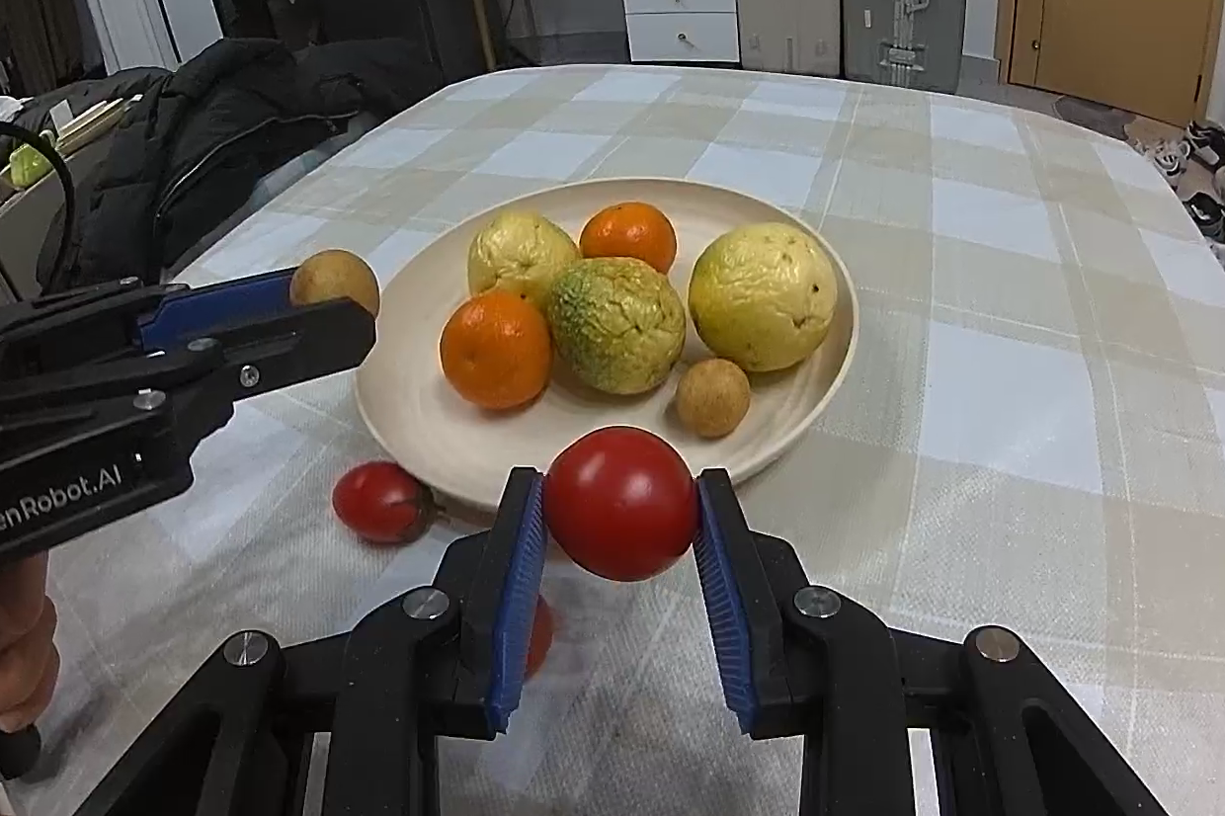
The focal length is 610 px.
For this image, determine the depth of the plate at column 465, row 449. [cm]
21.6 cm
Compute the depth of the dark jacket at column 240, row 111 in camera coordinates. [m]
0.669 m
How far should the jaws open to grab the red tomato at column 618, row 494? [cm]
2.9 cm
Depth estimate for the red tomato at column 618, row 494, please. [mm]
109 mm
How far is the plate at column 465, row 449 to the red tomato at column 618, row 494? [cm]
12.1 cm
